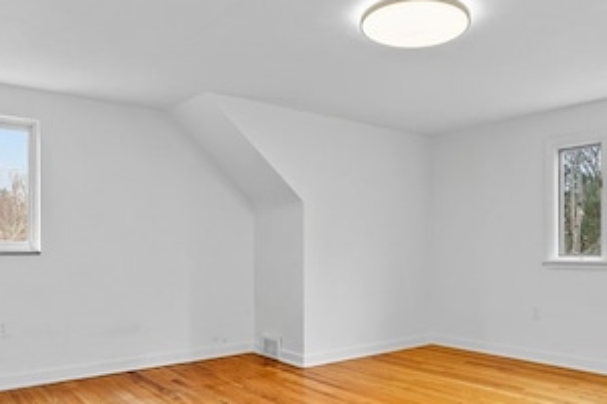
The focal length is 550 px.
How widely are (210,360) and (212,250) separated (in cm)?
105

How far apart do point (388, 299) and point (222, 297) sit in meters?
1.72

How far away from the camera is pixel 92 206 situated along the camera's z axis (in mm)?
4817

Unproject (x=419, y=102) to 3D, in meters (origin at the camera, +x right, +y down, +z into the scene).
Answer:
(1.03, -0.85, 4.81)

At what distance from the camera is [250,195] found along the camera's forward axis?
5603 millimetres

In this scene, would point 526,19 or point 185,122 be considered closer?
point 526,19

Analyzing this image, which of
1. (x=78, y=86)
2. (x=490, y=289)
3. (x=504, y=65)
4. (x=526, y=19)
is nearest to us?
(x=526, y=19)

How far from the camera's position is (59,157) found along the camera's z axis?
4715mm

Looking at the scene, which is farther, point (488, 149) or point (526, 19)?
point (488, 149)

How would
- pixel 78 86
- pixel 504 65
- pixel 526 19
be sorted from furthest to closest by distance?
pixel 78 86, pixel 504 65, pixel 526 19

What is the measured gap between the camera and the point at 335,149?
214 inches

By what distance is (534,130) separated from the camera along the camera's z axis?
5.13 m

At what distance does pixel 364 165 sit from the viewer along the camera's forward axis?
564 cm

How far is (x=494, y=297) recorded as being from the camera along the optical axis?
536 centimetres

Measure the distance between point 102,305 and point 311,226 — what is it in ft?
6.38

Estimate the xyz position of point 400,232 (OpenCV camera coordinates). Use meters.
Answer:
(1.08, 0.35, 5.90)

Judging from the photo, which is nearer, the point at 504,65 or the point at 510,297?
the point at 504,65

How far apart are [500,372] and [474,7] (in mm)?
3048

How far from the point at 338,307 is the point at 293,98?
6.56 feet

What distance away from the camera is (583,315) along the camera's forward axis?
15.0 ft

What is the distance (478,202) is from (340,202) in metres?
1.47

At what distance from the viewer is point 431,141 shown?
6.23 m

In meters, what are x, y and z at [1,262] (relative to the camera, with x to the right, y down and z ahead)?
(-2.30, 0.49, 4.40)
